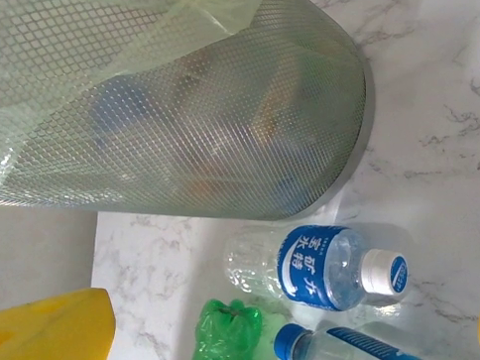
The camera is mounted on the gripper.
From the camera's perspective, does the hand sit right or left of the bottle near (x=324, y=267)?
(A) left (B) right
=> (A)
Is the gap between the gripper fingertips and the blue label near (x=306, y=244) larger than 30 cm, measured in a straight line?
(A) Yes (B) No
=> (B)
